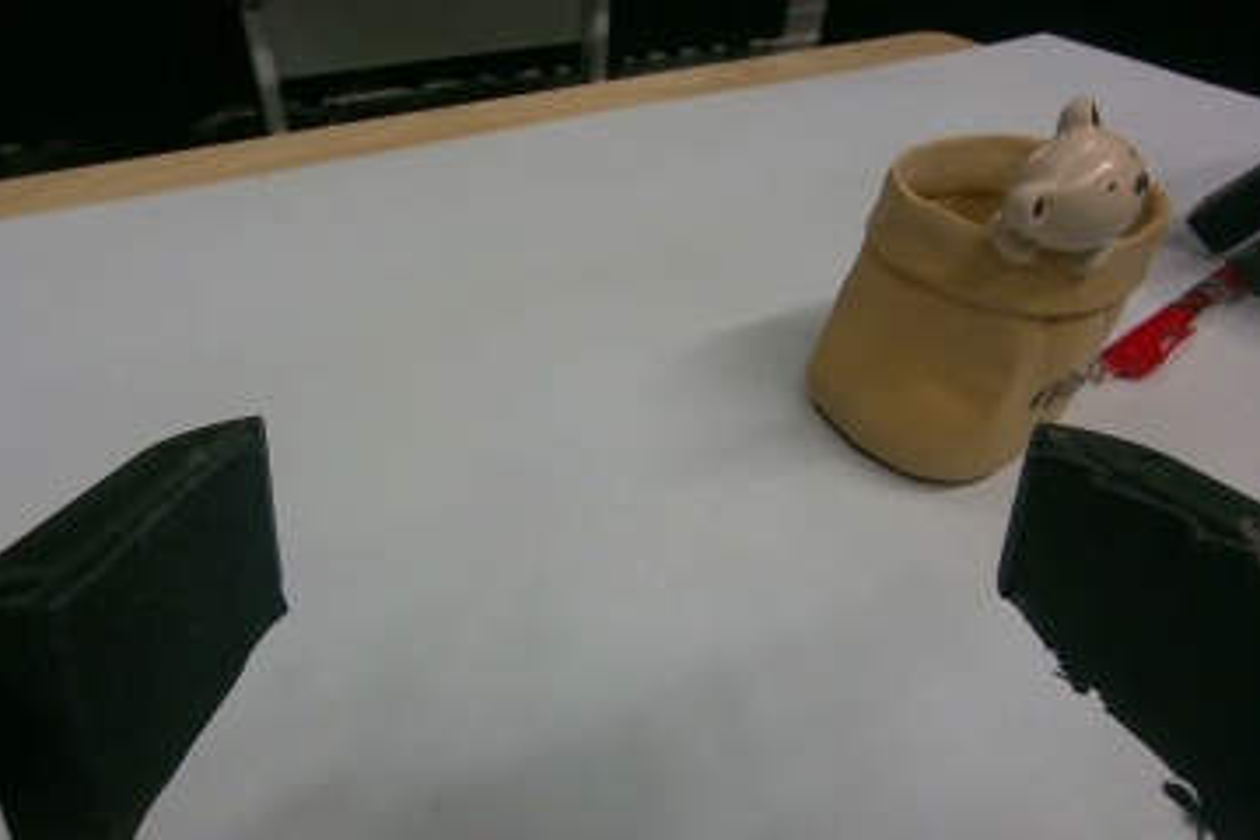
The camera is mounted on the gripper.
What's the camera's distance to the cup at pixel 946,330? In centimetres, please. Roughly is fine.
The depth is 20cm.

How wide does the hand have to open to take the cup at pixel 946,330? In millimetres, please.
Something like 71mm.

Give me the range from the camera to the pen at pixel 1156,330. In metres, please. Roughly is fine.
About 0.27m.

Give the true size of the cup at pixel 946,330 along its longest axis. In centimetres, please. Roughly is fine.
Somewhere around 10cm.

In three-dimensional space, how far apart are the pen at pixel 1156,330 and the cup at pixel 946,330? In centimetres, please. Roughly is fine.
14cm

